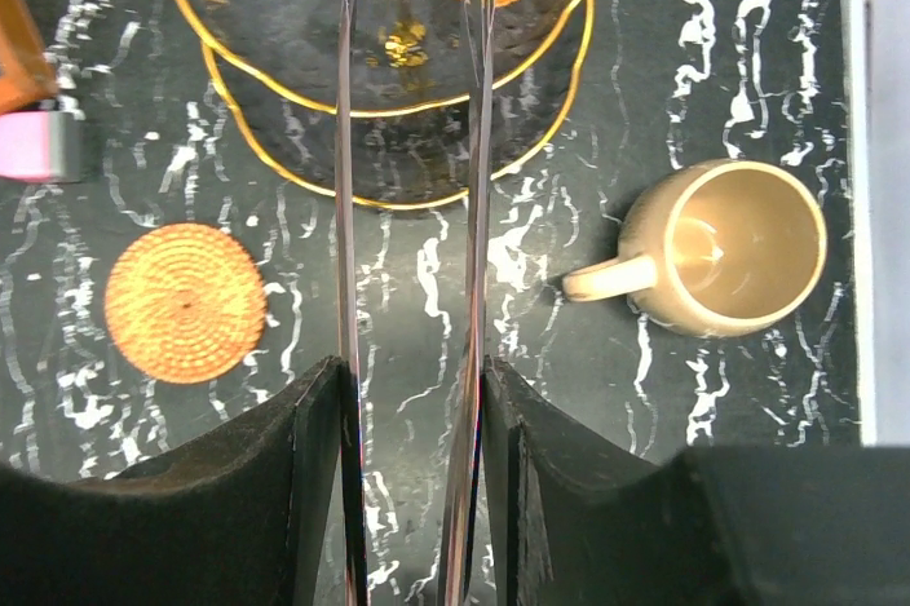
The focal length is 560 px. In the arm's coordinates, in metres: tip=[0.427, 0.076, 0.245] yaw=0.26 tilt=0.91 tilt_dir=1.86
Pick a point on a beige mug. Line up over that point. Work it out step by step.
Beige mug: at (721, 247)
Where the gripper would land: (435, 340)
Gap right in the picture ≈ 0.184 m
Gap up in the picture ≈ 0.059 m
Picture right, in the arm's axes = (cos(yaw), sin(yaw)) = (cos(0.26), sin(0.26)) = (0.966, 0.257)
Picture up, in the arm's axes = (-sin(yaw), cos(yaw)) = (-0.257, 0.966)
Move = gap right · picture right + gap up · picture up = 0.184 · (0.966, 0.257) + 0.059 · (-0.257, 0.966) = (0.163, 0.104) m
Goal = tip + move = (0.427, 0.076) + (0.163, 0.104) = (0.590, 0.180) m
Length of the move = √(0.163² + 0.104²) = 0.193 m
Lined up before moving (within 0.02 m)? 0.193 ≥ 0.02, so no
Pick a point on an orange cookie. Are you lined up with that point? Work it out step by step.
Orange cookie: at (185, 301)
Where the gripper would land: (435, 340)
Gap right in the picture ≈ -0.167 m
Gap up in the picture ≈ 0.027 m
Picture right, in the arm's axes = (cos(yaw), sin(yaw)) = (cos(0.26), sin(0.26)) = (0.966, 0.257)
Picture up, in the arm's axes = (-sin(yaw), cos(yaw)) = (-0.257, 0.966)
Move = gap right · picture right + gap up · picture up = -0.167 · (0.966, 0.257) + 0.027 · (-0.257, 0.966) = (-0.168, -0.017) m
Goal = tip + move = (0.427, 0.076) + (-0.168, -0.017) = (0.259, 0.059) m
Length of the move = √((-0.168)² + (-0.017)²) = 0.169 m
Lined up (within 0.02 m)? 0.169 ≥ 0.02, so no
